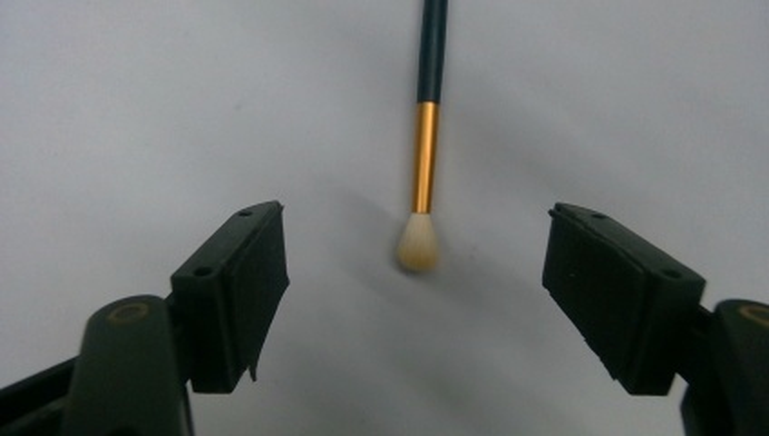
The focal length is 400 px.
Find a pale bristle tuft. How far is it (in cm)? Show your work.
Pixel: (418, 247)
Opposite edges: (418, 215), (418, 269)
Span in the image = 269 - 215 = 54 px
True span ≈ 1.8 cm
Depth = focal length · true span / span in the image = 400 · 1.8 / 54 = 13.3 cm
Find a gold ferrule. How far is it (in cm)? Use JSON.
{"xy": [425, 140], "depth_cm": 12.7}
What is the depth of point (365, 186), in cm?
13.4
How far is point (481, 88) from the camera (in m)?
0.135
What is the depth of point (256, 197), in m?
0.133
